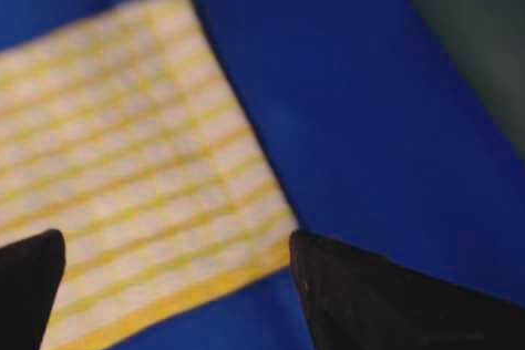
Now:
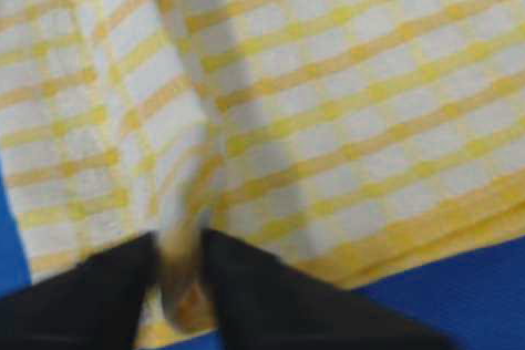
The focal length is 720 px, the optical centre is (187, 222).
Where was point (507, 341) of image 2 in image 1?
out of view
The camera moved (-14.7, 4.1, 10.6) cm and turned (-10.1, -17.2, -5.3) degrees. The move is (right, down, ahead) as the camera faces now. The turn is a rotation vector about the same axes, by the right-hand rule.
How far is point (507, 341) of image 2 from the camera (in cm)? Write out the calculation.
In image 1: out of view, so can't triangulate
Depth ≈ 18.4 cm
